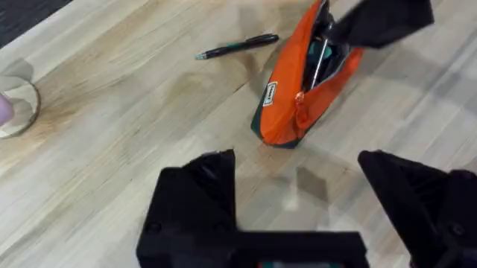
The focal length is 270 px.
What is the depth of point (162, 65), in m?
0.447
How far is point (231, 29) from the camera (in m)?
0.472
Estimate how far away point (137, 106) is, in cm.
42.7
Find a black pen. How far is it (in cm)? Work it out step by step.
Location: (262, 40)
Endpoints: (196, 57), (278, 36)
Apparent size = sqrt((278 - 196)^2 + (57 - 36)^2) = 85 px
True size ≈ 14.4 cm
Depth = focal length * true size / apparent size = 270 * 14.4 / 85 = 45.7 cm
